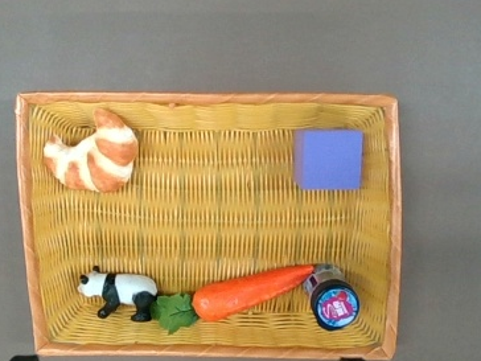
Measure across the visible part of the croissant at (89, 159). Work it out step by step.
Real span ~ 9.7 cm
Edges: (57, 179), (133, 133)
Apparent span = sqrt((133 - 57)**2 + (179 - 133)**2) = 89 px
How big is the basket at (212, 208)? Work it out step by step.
Real span ~ 39.8 cm
Edges: (23, 224), (400, 227)
Apparent span = sqrt((400 - 23)**2 + (227 - 224)**2) = 377 px
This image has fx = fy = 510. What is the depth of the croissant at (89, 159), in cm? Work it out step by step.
Distance = focal length * real span / apparent span = 510 * 9.7 / 89 = 55.6 cm
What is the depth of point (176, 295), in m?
0.588
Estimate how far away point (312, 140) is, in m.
0.526
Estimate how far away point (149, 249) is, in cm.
60.5
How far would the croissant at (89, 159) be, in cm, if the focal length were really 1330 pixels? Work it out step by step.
Distance = focal length * real span / apparent span = 1330 * 9.7 / 89 = 145.0 cm
